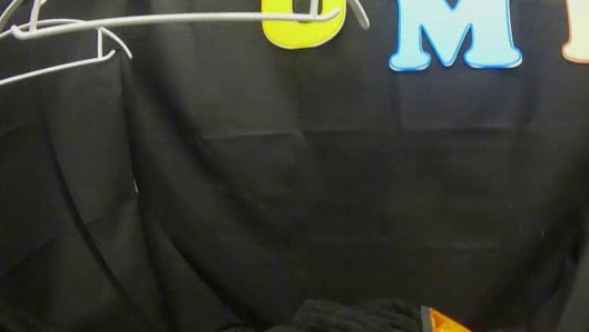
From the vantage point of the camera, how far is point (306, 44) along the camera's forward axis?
90.2cm

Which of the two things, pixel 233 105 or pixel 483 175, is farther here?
pixel 233 105

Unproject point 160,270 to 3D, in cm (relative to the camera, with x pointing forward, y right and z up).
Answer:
(109.0, -47.0, -37.3)

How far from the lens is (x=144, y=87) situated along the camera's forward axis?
3.440 ft

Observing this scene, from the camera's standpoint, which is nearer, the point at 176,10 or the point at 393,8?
the point at 393,8

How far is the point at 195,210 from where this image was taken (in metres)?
1.094

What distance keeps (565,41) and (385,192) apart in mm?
645

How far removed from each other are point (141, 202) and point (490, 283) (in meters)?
1.105

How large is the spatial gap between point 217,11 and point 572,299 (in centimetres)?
147.3

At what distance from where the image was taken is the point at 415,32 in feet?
2.583

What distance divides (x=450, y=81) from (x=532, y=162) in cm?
31.3

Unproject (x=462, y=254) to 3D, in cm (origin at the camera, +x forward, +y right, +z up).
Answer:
(87.4, 44.6, -28.4)

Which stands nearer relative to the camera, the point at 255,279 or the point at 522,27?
the point at 522,27

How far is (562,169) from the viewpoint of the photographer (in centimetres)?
70.7

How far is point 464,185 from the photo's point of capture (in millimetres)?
816

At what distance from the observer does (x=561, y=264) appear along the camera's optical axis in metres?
0.800

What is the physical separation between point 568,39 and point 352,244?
852 millimetres

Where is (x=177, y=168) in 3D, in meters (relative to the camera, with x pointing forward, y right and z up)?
(1.074, -0.370, -0.010)

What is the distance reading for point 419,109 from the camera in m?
0.814

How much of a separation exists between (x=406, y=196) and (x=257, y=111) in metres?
0.470

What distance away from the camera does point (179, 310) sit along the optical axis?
113.9 cm
